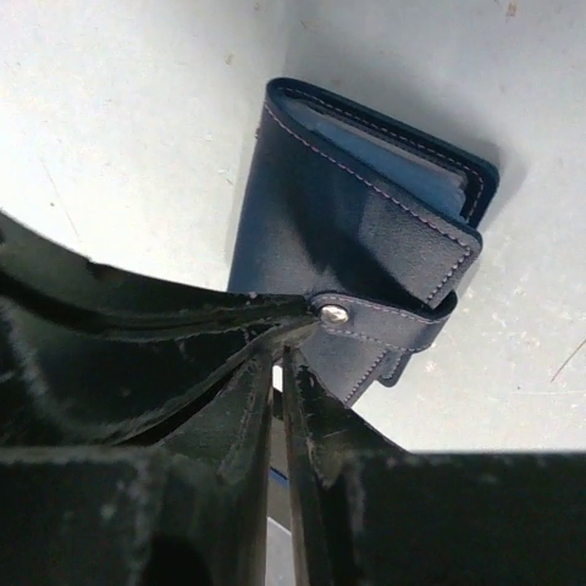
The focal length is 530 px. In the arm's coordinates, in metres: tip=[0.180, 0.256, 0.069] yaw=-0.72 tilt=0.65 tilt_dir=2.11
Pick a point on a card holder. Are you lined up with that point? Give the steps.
Card holder: at (370, 195)
Where the gripper would land if it went straight down: (344, 288)
Gap right in the image ≈ 0.005 m
Gap up in the image ≈ 0.035 m
Image right, in the arm's axes = (cos(yaw), sin(yaw)) = (cos(-0.72), sin(-0.72)) = (0.752, -0.659)
Image up, in the arm's axes = (-sin(yaw), cos(yaw)) = (0.659, 0.752)
Move = gap right × image right + gap up × image up = 0.005 × (0.752, -0.659) + 0.035 × (0.659, 0.752) = (0.027, 0.023) m
Target = tip + move = (0.180, 0.256) + (0.027, 0.023) = (0.207, 0.279) m
Length of the move = √(0.027² + 0.023²) = 0.035 m
Lined up (within 0.02 m)? 0.035 ≥ 0.02, so no
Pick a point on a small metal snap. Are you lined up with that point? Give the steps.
Small metal snap: at (333, 314)
Where the gripper would land if it went straight down: (344, 288)
Gap right in the image ≈ 0.001 m
Gap up in the image ≈ -0.006 m
Image right, in the arm's axes = (cos(yaw), sin(yaw)) = (cos(-0.72), sin(-0.72)) = (0.752, -0.659)
Image up, in the arm's axes = (-sin(yaw), cos(yaw)) = (0.659, 0.752)
Move = gap right × image right + gap up × image up = 0.001 × (0.752, -0.659) + (-0.006) × (0.659, 0.752) = (-0.003, -0.005) m
Target = tip + move = (0.180, 0.256) + (-0.003, -0.005) = (0.177, 0.251) m
Length of the move = √((-0.003)² + (-0.005)²) = 0.006 m
Lined up (within 0.02 m)? 0.006 < 0.02, so yes
